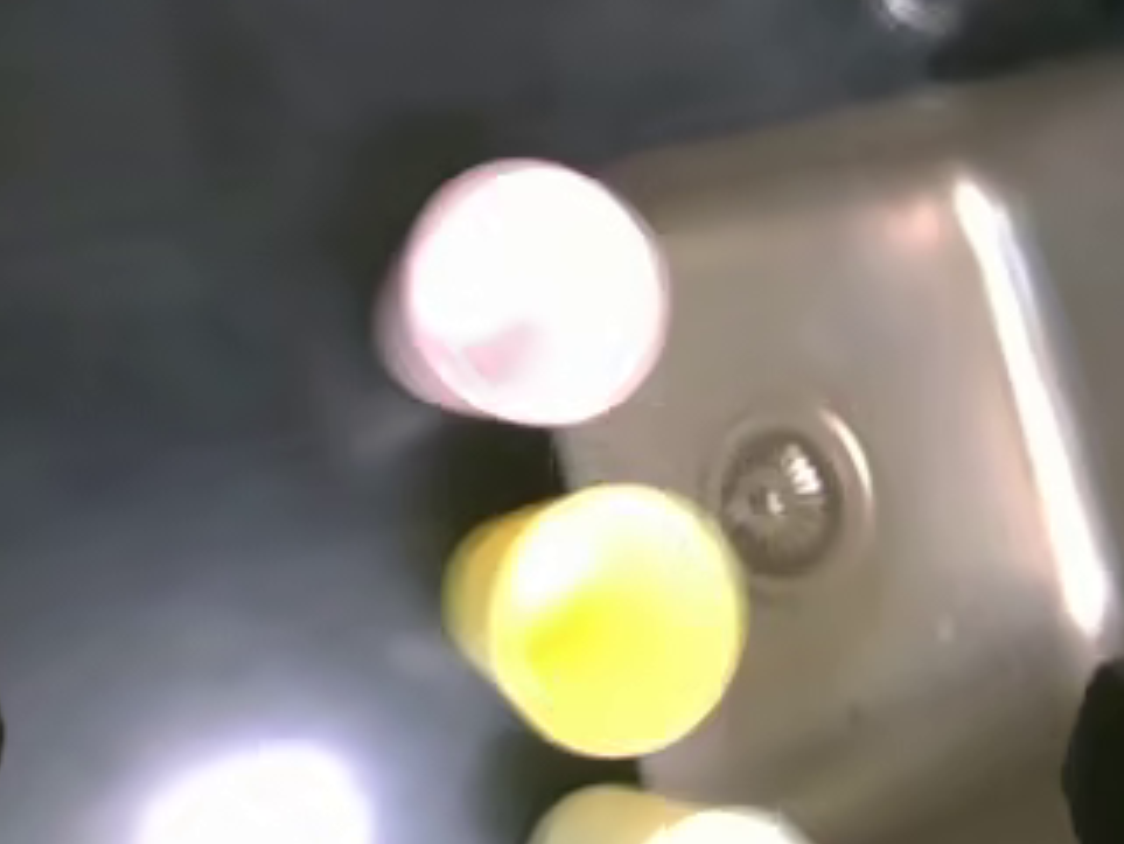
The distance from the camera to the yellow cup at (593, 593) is 35.9 centimeters.
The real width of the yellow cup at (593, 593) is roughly 7.7 centimeters.
